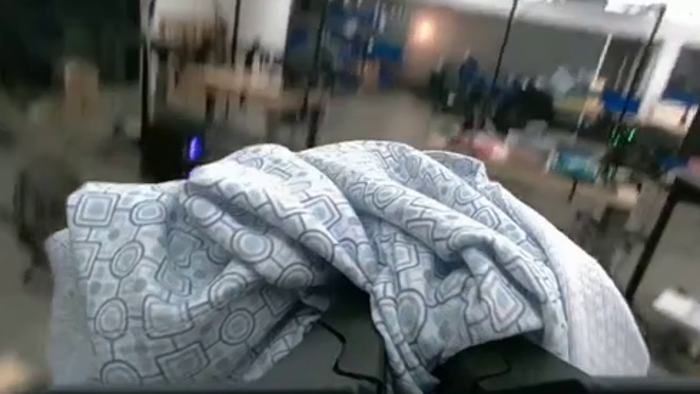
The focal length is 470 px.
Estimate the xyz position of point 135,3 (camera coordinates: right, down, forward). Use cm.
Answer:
(-193.3, -174.1, 426.0)

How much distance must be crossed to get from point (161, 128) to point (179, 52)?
0.792 m

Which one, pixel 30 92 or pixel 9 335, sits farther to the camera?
pixel 30 92

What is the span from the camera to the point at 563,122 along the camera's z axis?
3.461 meters

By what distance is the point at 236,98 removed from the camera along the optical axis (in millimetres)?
3220

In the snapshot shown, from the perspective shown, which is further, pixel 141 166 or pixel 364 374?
pixel 141 166

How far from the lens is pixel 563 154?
2.593 metres

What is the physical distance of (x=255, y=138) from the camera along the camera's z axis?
3.353 metres

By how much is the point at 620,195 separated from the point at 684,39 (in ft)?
5.606

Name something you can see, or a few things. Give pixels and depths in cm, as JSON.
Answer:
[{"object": "shirt", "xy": [397, 334], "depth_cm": 8.0}]

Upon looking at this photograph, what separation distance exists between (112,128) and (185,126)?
134.4 centimetres

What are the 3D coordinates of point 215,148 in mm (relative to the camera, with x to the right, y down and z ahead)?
(-957, -346, 3355)

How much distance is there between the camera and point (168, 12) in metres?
4.116

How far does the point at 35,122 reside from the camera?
401.1cm

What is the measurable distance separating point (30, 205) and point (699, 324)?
3.472 metres

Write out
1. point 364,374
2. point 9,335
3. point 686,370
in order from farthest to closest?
point 686,370, point 9,335, point 364,374

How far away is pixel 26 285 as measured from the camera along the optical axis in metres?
2.157

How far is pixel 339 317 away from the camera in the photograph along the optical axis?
3.03 inches
